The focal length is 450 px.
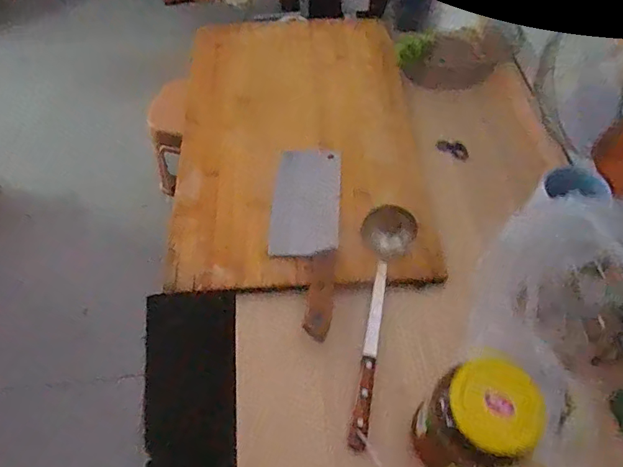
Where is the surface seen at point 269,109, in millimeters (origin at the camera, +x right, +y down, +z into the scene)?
(-70, -207, 759)

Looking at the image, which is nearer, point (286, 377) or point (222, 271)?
point (286, 377)

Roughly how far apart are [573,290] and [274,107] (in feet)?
1.695

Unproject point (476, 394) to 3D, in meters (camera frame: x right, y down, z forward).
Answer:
(0.133, 0.129, 0.365)

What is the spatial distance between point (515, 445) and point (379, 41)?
0.696 meters

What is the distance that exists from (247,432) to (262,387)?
49 mm

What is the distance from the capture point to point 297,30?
860mm

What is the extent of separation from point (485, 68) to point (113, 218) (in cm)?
150.2

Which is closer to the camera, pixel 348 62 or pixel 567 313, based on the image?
pixel 567 313

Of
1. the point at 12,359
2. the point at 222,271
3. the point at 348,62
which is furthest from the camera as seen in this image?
the point at 12,359

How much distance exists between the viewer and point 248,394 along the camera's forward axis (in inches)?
20.25

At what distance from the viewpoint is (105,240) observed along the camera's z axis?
182.0 centimetres

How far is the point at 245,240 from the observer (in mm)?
610

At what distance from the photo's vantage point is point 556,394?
470 mm

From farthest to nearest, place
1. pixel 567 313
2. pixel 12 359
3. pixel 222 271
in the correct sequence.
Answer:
pixel 12 359 → pixel 222 271 → pixel 567 313

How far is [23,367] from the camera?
1284 mm

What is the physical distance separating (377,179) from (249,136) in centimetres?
21.6

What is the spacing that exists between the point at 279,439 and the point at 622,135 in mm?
525

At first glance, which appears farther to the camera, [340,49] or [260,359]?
[340,49]

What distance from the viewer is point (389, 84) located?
0.790 metres

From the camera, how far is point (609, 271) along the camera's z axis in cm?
48.6

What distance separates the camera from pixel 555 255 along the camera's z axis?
51.8cm

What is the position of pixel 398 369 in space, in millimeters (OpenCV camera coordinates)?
(101, 157, 526)
